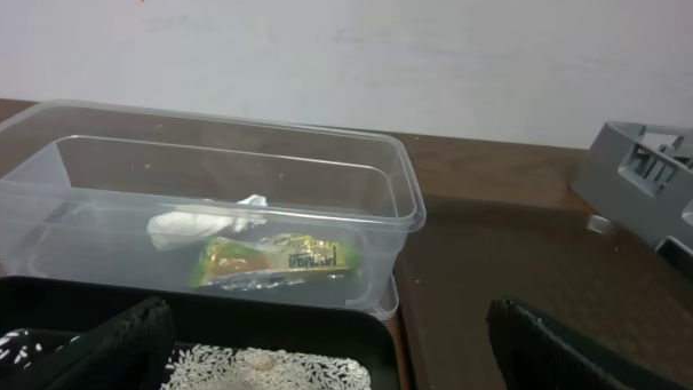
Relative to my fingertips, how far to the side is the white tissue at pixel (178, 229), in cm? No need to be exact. 10 cm left
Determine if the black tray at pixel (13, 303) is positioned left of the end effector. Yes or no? yes
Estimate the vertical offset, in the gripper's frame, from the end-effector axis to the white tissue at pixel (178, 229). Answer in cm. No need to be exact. 6 cm down
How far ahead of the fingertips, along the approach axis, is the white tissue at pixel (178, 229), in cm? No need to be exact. 14 cm
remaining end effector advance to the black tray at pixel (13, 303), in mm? 109 mm
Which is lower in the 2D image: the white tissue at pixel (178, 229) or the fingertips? the fingertips
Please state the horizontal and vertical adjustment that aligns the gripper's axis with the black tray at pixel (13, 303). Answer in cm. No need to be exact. 21 cm left, then 10 cm down
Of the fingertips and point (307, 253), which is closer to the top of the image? point (307, 253)
